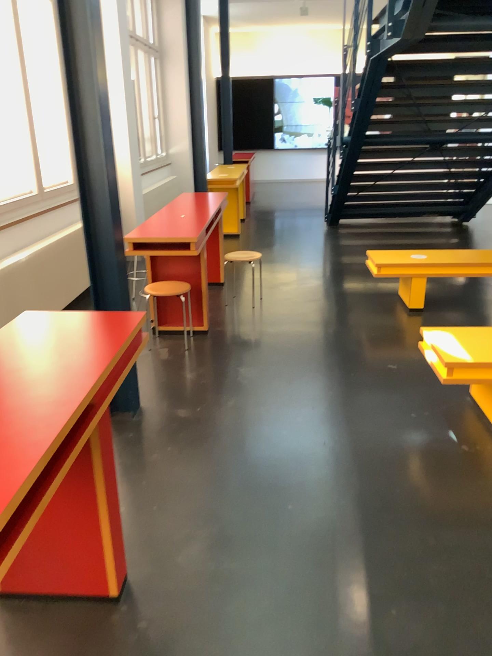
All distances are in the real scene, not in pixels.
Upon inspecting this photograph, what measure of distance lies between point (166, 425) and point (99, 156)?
1486 mm

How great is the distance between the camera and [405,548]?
215 centimetres

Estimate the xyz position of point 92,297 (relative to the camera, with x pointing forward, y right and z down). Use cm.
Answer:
(297, -83, -13)

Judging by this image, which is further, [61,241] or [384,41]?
[61,241]

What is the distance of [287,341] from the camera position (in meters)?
4.20

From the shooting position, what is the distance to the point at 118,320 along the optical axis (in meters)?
2.08

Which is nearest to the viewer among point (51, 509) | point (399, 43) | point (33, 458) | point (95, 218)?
point (33, 458)

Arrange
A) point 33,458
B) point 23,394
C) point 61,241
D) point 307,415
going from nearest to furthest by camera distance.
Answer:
point 33,458
point 23,394
point 307,415
point 61,241

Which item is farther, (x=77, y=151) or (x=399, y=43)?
(x=399, y=43)

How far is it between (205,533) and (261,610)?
0.45 meters

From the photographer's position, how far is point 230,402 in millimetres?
3324

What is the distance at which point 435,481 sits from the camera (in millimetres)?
2547

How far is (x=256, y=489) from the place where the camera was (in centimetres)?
252

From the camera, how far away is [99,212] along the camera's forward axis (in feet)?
9.16

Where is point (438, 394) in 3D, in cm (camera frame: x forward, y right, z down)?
(334, 118, 45)

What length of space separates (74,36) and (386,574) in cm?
268

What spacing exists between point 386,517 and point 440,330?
3.96 feet

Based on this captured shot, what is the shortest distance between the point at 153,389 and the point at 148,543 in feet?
4.50

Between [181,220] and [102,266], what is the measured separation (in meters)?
1.33

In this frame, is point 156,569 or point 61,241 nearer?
point 156,569

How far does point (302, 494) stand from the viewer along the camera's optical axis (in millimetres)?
2479

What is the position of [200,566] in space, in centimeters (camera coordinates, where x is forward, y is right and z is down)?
(209, -17, 94)

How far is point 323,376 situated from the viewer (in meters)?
3.61
